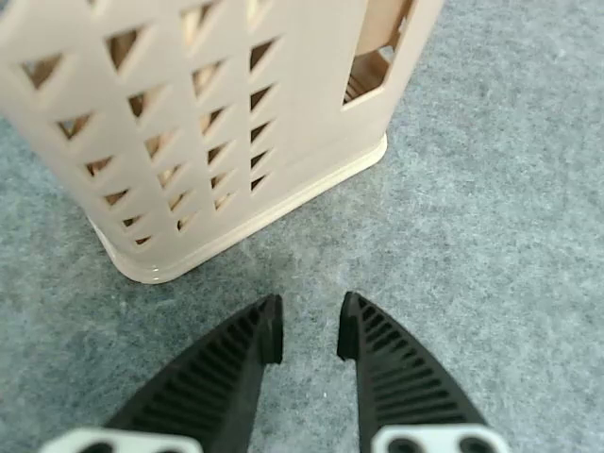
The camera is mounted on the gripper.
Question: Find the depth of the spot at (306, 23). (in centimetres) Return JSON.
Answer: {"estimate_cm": 10.5}

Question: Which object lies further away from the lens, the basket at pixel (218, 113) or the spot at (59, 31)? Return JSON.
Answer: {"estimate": "basket at pixel (218, 113)"}

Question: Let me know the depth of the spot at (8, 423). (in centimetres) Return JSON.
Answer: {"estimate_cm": 14.4}

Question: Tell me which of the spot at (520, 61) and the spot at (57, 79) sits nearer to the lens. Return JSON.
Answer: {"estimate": "spot at (57, 79)"}

